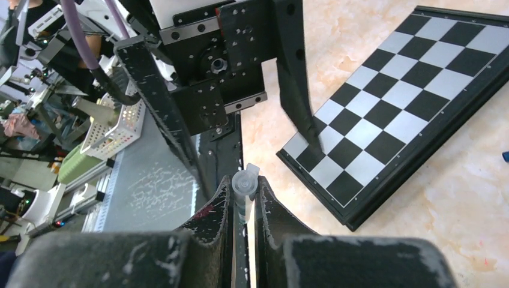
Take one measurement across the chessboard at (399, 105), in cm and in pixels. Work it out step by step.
Real size ~ 31.3 cm
Edge pixels: (311, 192), (492, 15)
Size in pixels = sqrt((492 - 311)**2 + (192 - 15)**2) = 253 px
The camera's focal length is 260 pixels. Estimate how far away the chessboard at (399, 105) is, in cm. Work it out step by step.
Distance from the camera = focal length * real size / size in pixels = 260 * 31.3 / 253 = 32.2 cm
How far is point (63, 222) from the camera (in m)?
0.845
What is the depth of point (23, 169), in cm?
322.3
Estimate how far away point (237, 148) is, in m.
0.538
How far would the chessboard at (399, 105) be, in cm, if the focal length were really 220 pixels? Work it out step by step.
Distance from the camera = focal length * real size / size in pixels = 220 * 31.3 / 253 = 27.2 cm
